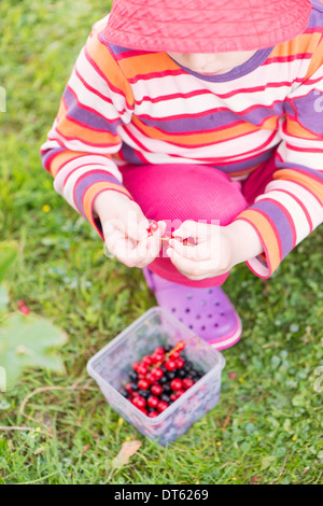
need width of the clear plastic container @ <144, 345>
11.7 cm
